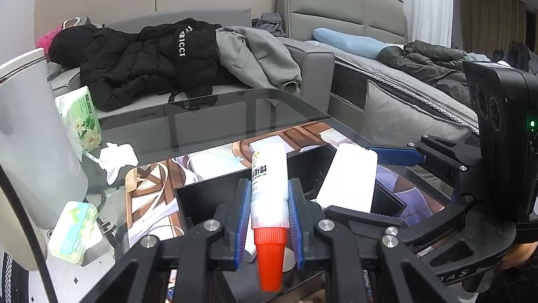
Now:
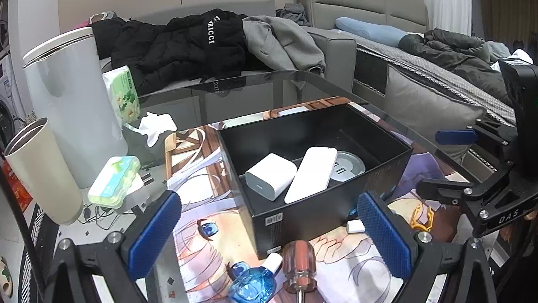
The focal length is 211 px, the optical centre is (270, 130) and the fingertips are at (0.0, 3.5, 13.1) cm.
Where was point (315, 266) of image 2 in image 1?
out of view
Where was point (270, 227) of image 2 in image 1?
out of view
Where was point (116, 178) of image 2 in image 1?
[74, 232]
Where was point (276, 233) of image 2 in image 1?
out of view
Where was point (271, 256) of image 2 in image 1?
out of view
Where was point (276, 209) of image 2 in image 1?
out of view
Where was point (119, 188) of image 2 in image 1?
[77, 243]
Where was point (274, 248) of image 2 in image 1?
out of view
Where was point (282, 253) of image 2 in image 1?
out of view
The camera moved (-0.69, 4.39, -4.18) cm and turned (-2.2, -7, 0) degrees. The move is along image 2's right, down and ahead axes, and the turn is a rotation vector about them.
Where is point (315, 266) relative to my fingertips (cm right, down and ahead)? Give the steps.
In image 1: out of view, so can't triangulate
Depth ≈ 14.5 cm
Right of the camera ≈ 3.7 cm
Down from the camera ≈ 11.2 cm
Offset = (right, down, depth) − fingertips = (3.7, 11.2, 14.5) − (0.0, 3.5, 13.1) = (3.7, 7.7, 1.4) cm
Would closing now pinch that exact spot? no
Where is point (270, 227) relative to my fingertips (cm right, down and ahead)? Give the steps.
In image 1: out of view, so can't triangulate
Depth ≈ 13.9 cm
Right of the camera ≈ 0.0 cm
Down from the camera ≈ 6.9 cm
Offset = (right, down, depth) − fingertips = (0.0, 6.9, 13.9) − (0.0, 3.5, 13.1) = (0.0, 3.4, 0.8) cm
Would closing now pinch that exact spot? no
